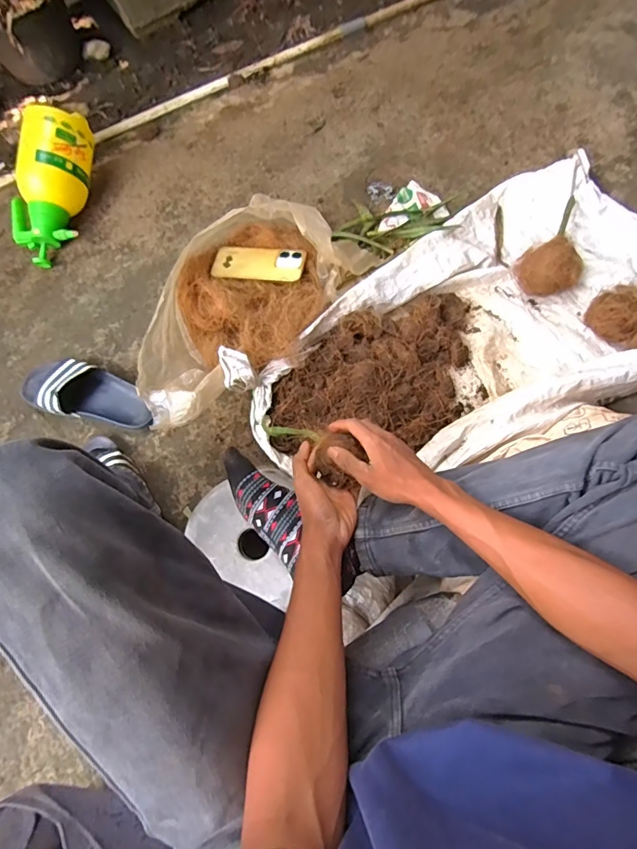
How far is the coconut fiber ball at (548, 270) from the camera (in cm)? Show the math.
Opposite edges: (518, 285), (579, 254)
Physical size parallel to the image plane ≈ 12.7 cm
Size in pixels = √((579 − 518)² + (285 − 254)²) = 68 px
Focal length ≈ 460 px
Distance from the camera = focal length × physical size / size in pixels = 460 × 12.7 / 68 = 85.9 cm
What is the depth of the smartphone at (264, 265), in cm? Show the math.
Opposite edges: (212, 263), (304, 267)
Physical size parallel to the image plane ≈ 16.6 cm
Size in pixels = √((304 − 212)² + (267 − 263)²) = 92 px
Distance from the camera = focal length × physical size / size in pixels = 460 × 16.6 / 92 = 83.0 cm
